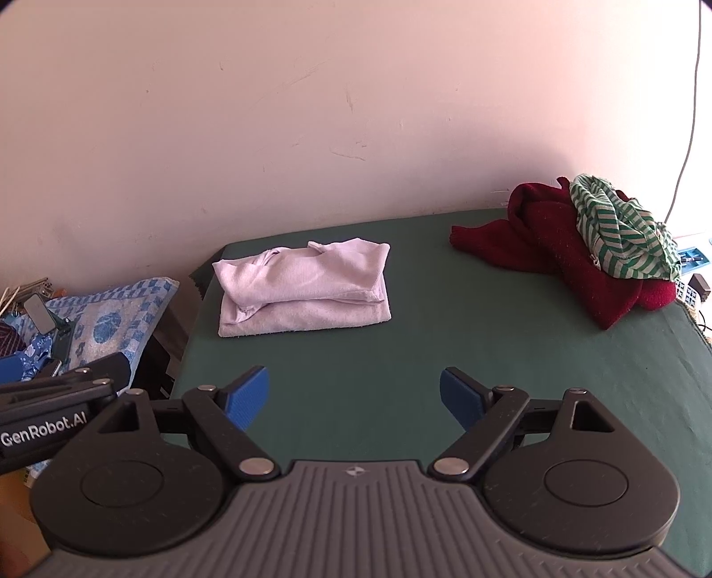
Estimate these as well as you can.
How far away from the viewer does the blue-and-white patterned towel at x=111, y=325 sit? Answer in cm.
Estimated at 50.4 cm.

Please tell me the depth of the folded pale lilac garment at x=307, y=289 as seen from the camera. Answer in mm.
Looks like 437 mm.

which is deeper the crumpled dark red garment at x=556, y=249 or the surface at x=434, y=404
The crumpled dark red garment at x=556, y=249 lies farther out.

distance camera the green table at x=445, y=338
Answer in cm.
Roughly 39.7 cm from the viewpoint.

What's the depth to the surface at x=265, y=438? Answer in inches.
12.8 in, roughly.

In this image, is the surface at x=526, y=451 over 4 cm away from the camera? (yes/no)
yes

